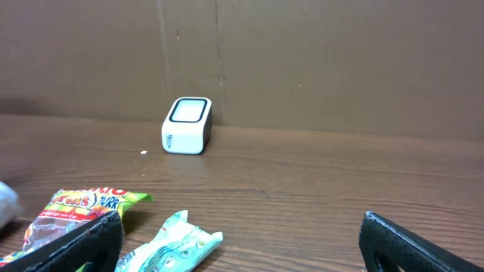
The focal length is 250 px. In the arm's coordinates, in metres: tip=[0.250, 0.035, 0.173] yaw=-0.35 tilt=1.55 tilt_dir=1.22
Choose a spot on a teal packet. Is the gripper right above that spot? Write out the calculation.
Teal packet: at (182, 245)
Spot straight below the gripper: below the picture
Offset right in the picture ≈ -0.064 m
Offset up in the picture ≈ 0.113 m
Picture right, in the arm's axes = (cos(yaw), sin(yaw)) = (cos(-0.35), sin(-0.35)) = (0.939, -0.343)
Picture up, in the arm's axes = (-sin(yaw), cos(yaw)) = (0.343, 0.939)
Move = offset right × picture right + offset up × picture up = -0.064 × (0.939, -0.343) + 0.113 × (0.343, 0.939) = (-0.021, 0.128) m
Target = tip + move = (0.250, 0.035) + (-0.021, 0.128) = (0.229, 0.163) m
Length of the move = √((-0.021)² + 0.128²) = 0.130 m
Lined up (within 0.02 m)? 0.130 ≥ 0.02, so no
